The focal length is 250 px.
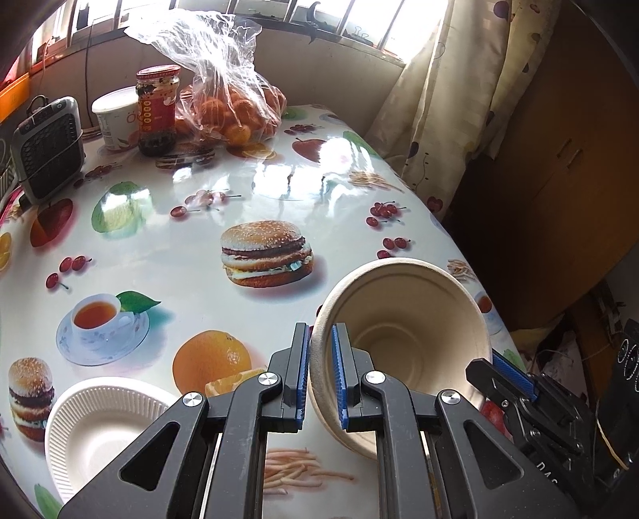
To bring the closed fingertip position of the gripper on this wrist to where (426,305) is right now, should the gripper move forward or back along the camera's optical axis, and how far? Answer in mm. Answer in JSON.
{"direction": "forward", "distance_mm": 38}

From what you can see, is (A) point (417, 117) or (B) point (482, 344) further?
(A) point (417, 117)

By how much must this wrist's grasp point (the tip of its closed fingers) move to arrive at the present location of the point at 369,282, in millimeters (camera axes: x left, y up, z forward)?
(-33, 26, 23)

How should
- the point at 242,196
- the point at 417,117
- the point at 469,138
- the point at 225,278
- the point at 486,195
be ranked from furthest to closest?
the point at 486,195 → the point at 417,117 → the point at 469,138 → the point at 242,196 → the point at 225,278

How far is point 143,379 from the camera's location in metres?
0.141

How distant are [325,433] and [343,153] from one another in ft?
1.392

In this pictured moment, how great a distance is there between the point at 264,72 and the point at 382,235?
494 millimetres

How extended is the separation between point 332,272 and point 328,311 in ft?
0.416

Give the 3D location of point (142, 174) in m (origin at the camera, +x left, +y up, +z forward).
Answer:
(0.239, 0.128, 0.255)

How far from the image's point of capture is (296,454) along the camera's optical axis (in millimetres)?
147

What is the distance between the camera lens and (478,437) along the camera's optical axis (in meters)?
0.048

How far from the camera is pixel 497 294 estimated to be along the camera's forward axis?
31.30 inches

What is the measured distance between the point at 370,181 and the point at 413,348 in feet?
0.941

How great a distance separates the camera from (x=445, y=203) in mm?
544

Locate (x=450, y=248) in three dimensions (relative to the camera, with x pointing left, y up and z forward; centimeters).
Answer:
(-20.6, 3.1, 34.2)

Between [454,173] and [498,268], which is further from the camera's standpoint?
[498,268]

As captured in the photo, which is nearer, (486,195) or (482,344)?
(482,344)

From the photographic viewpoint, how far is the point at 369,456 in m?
0.099

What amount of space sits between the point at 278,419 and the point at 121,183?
341 millimetres

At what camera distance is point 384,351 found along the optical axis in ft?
0.579

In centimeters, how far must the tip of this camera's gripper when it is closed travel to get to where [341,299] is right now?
2.3

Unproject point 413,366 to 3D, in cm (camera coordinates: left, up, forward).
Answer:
(-7.5, -7.8, 17.4)

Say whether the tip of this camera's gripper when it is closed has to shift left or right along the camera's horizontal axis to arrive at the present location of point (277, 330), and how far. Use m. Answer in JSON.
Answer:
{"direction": "left", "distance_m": 0.034}

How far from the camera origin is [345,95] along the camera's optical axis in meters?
0.571

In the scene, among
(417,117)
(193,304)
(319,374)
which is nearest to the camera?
(319,374)

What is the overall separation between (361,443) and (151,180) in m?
0.350

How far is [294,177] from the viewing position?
33.3cm
